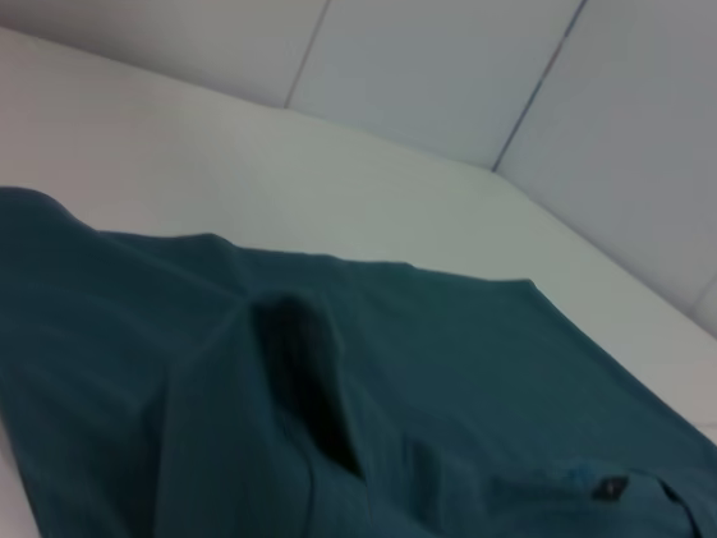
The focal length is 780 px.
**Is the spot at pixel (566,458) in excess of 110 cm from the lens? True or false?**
false

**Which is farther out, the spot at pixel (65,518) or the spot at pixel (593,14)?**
the spot at pixel (593,14)

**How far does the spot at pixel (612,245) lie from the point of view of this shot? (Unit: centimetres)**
roughly 103.7 cm

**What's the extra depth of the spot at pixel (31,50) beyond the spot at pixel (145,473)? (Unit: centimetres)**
roughly 43.3 cm

